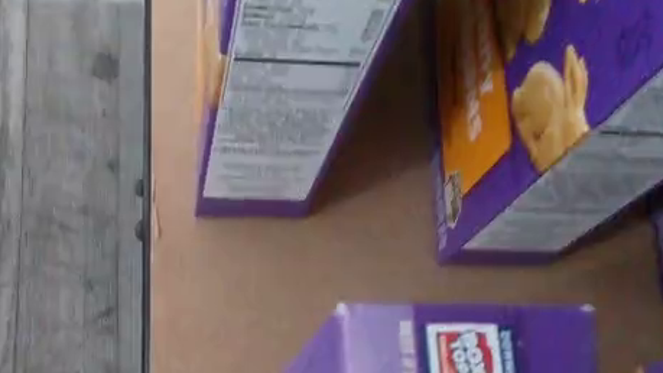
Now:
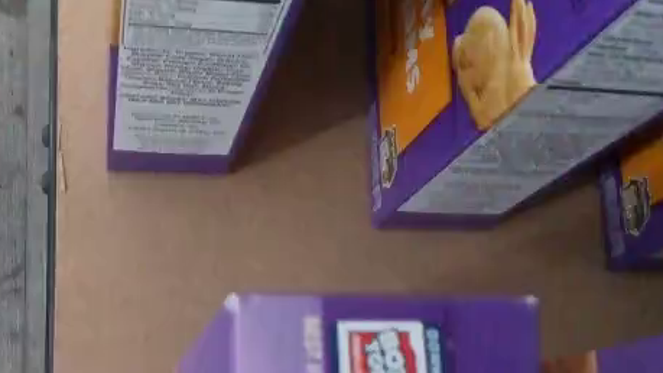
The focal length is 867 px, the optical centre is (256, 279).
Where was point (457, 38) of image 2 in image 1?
[515, 90]
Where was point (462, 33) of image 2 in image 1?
[521, 86]
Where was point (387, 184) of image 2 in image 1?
[452, 223]
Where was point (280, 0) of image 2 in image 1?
[360, 63]
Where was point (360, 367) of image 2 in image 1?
[446, 361]
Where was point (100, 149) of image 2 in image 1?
[190, 198]
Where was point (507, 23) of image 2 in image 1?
[562, 77]
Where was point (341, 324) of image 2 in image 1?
[430, 326]
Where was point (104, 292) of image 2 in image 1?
[194, 327]
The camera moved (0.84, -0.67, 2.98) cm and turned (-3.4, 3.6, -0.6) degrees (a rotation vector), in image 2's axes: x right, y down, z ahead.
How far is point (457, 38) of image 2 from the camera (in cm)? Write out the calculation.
In image 1: (515, 90)
Lens distortion: small
Without the rotation = (515, 90) rotated by (3.4, -3.6, 0.6) degrees = (462, 41)
Parallax in x = 462 - 457 = 5 px, too small to triangulate
Estimated depth ~ 26.5 cm
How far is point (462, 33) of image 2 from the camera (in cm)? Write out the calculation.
In image 1: (521, 86)
Lens distortion: small
Without the rotation = (521, 86) rotated by (3.4, -3.6, 0.6) degrees = (468, 38)
Parallax in x = 468 - 462 = 6 px, too small to triangulate
Estimated depth ~ 26.0 cm
